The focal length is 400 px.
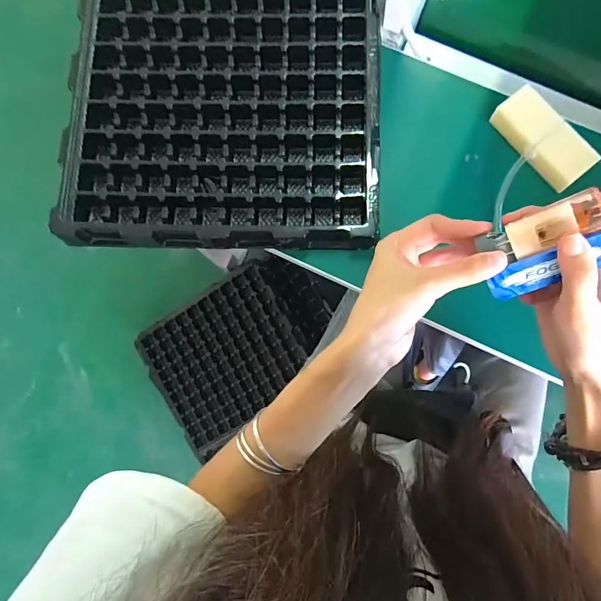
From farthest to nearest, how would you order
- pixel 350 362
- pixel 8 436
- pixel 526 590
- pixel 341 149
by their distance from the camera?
pixel 8 436 > pixel 341 149 > pixel 526 590 > pixel 350 362

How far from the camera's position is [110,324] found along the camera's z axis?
1.241 metres

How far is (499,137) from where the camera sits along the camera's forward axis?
1.504ft

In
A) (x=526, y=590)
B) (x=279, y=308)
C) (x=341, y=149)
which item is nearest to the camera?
(x=526, y=590)

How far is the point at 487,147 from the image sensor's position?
460 mm

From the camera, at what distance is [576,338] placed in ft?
0.814

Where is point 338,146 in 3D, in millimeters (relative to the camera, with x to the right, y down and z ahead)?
(46, -177, 463)

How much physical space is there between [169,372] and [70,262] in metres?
0.478

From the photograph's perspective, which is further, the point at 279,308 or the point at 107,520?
the point at 279,308

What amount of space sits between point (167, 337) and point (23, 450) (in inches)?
21.37

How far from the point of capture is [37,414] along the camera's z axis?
118.9cm

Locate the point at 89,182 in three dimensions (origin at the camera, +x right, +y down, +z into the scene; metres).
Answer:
(-0.241, -0.137, 0.498)

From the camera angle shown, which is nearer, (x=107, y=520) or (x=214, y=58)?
(x=107, y=520)

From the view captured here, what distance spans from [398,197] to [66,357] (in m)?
1.103

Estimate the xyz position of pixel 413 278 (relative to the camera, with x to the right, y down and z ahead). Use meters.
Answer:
(0.076, -0.015, 0.258)

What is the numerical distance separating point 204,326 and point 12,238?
0.758m

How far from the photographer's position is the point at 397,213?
0.466m

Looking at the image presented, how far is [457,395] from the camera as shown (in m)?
0.460

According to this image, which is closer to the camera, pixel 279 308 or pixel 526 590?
pixel 526 590

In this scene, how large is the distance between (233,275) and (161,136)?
56.8 cm

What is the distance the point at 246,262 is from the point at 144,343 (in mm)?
339

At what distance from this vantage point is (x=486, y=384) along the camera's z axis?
22.50 inches

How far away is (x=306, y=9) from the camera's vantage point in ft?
1.606
